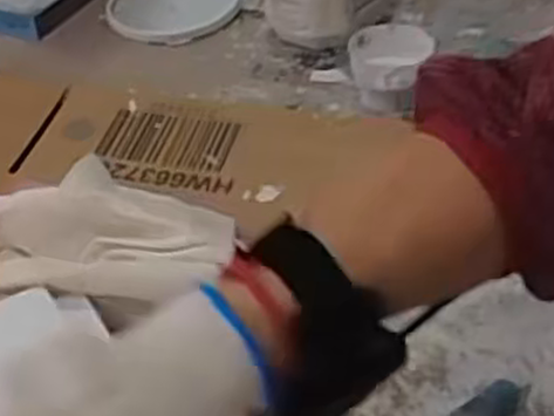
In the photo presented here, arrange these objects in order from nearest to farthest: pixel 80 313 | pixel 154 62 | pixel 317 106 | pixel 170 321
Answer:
pixel 170 321, pixel 80 313, pixel 317 106, pixel 154 62

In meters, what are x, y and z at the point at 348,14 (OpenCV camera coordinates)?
(0.059, -0.162, 0.805)

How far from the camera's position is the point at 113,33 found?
0.873m

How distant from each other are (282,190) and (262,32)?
24.8cm

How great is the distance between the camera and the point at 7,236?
58.8 centimetres

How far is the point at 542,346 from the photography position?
21.30 inches

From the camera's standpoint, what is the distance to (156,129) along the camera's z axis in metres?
0.710

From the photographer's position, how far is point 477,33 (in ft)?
2.769

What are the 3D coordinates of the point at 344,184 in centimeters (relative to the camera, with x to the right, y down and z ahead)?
(4.6, -1.6, 65.2)

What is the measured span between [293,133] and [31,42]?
287mm

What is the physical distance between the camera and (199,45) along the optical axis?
0.837 meters

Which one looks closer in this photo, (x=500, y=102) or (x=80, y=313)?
(x=500, y=102)

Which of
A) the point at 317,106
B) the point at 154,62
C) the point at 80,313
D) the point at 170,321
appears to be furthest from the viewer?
the point at 154,62

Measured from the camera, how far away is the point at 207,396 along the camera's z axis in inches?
13.38

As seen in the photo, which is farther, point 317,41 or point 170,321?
point 317,41

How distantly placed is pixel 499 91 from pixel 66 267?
0.257 metres

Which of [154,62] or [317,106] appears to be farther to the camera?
[154,62]

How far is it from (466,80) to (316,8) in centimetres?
45.0

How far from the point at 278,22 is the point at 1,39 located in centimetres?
25.0

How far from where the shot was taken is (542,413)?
0.508m

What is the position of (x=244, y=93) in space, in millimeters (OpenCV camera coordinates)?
(-27, -93, 769)

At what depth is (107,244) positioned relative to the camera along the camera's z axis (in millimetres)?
552

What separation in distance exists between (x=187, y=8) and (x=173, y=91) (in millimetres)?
155
